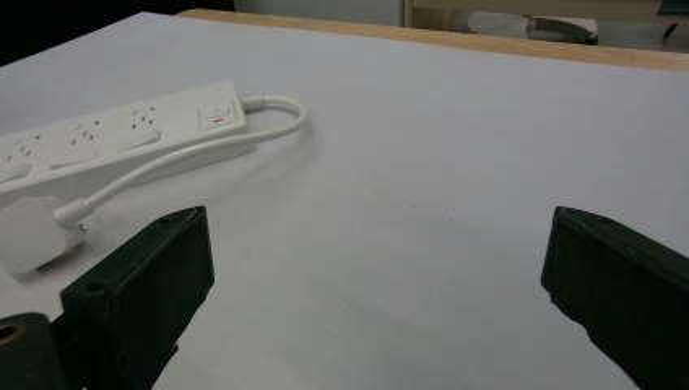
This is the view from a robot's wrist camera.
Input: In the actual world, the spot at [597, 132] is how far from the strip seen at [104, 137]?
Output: That's roughly 35.8 centimetres.
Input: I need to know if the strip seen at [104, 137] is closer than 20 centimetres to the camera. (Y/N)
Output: N
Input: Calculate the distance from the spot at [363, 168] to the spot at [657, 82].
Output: Around 25.8 centimetres.
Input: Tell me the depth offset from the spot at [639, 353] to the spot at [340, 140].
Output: Around 20.5 centimetres deeper.
